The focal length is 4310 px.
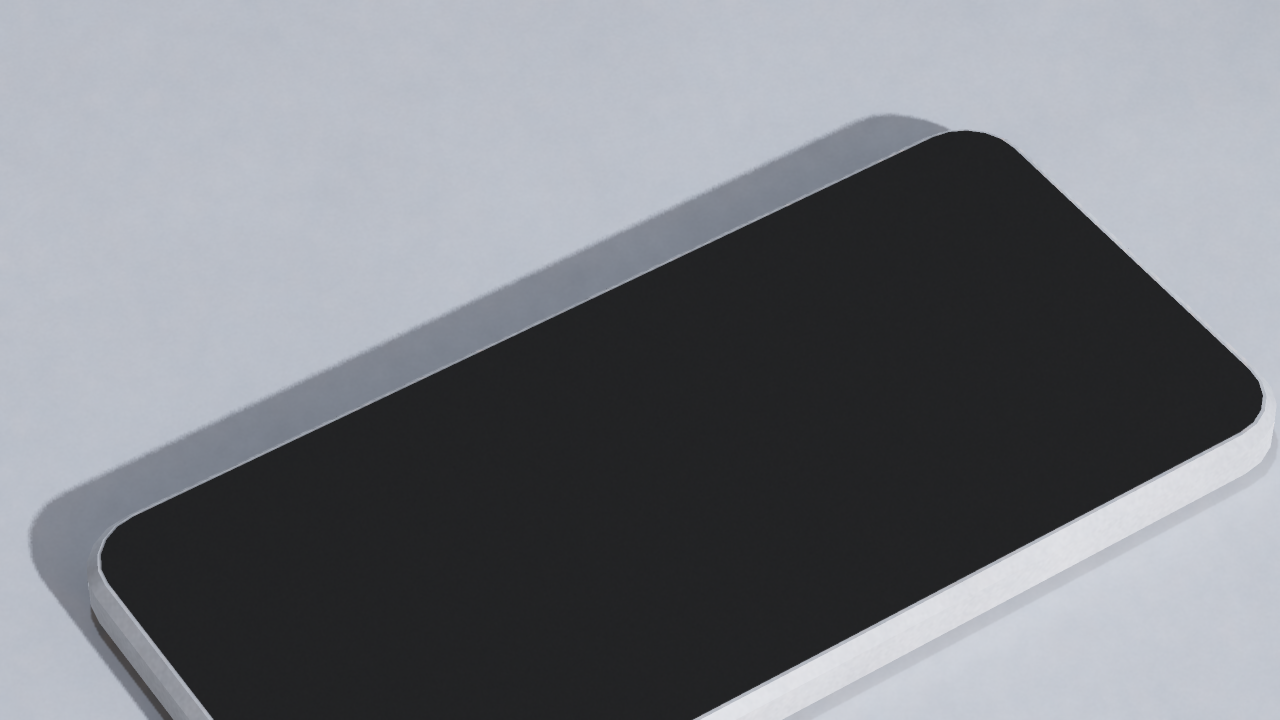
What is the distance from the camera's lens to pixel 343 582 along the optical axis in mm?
557

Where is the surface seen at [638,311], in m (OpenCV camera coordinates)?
(0.000, -0.007, 0.592)

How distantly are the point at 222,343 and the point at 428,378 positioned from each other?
34mm

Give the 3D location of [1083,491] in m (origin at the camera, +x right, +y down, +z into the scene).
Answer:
(0.059, 0.017, 0.569)

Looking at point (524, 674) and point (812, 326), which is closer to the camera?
point (524, 674)

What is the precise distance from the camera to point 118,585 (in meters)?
0.56

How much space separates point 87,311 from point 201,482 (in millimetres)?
45

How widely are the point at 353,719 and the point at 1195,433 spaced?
12.1 centimetres

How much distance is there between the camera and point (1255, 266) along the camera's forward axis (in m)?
0.61

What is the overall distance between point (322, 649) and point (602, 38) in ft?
0.43

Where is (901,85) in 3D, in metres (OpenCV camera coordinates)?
(0.039, -0.041, 0.636)

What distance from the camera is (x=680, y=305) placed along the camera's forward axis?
0.59 metres

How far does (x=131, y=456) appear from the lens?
58.4 centimetres

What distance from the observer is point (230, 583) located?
557 millimetres

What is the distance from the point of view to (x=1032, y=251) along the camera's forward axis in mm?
600

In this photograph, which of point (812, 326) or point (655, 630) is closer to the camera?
point (655, 630)

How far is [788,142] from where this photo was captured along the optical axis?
62.7cm

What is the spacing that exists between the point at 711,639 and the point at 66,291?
115 mm

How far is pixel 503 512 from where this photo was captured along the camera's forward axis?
56.6cm
